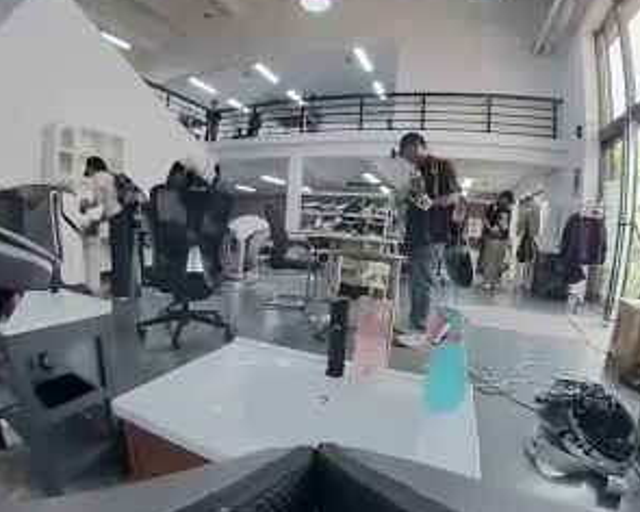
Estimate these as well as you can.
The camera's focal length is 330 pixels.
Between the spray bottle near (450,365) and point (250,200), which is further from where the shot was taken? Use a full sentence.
For point (250,200) versus the spray bottle near (450,365), the deeper object is point (250,200).

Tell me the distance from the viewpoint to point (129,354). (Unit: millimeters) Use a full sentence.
Relative to the camera, point (129,354) sits at a depth of 1860 mm.

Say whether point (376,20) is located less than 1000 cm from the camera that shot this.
yes

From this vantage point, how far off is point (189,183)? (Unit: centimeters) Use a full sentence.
The distance from the camera to point (189,183) is 189.3 cm.

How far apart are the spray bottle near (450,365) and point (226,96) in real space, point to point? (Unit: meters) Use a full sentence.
The spray bottle near (450,365) and point (226,96) sit about 8.630 m from each other.

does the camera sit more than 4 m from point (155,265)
no

